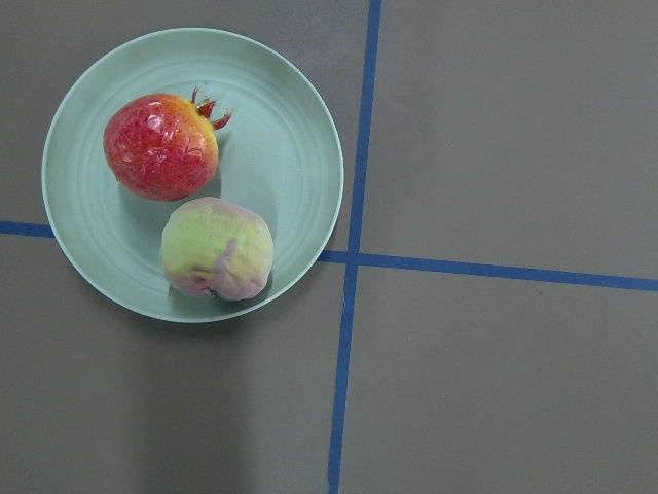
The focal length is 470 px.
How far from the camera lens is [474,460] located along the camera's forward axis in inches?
15.41

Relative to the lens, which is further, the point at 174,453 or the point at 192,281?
the point at 174,453

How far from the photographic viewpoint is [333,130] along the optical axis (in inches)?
14.85

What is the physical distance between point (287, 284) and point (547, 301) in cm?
22.2

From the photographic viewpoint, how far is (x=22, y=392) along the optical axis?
0.370 metres

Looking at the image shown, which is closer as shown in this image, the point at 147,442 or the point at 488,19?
the point at 147,442

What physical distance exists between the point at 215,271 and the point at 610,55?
15.44 inches

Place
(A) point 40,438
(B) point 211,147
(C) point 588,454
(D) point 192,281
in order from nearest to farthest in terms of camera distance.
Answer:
1. (D) point 192,281
2. (B) point 211,147
3. (A) point 40,438
4. (C) point 588,454

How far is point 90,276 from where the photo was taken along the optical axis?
355mm

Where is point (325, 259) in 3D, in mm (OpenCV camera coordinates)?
(-3, 12, 392)

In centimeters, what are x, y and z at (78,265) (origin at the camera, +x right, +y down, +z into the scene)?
(-18.7, 1.5, 35.5)

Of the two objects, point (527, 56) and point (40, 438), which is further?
point (527, 56)

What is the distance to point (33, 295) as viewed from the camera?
375 mm

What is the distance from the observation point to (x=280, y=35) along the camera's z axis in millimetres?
403

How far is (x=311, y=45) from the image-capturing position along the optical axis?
40.4 cm

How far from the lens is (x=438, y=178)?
0.404 metres

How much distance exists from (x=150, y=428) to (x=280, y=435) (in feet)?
0.336

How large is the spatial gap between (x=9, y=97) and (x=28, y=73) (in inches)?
0.96

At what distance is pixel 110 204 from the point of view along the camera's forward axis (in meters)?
0.376

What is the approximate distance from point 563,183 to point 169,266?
332 mm

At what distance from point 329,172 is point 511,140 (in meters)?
0.164

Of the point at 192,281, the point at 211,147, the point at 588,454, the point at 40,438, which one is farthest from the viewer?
the point at 588,454

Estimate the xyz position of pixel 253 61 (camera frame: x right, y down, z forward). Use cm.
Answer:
(-6.1, -14.9, 38.3)
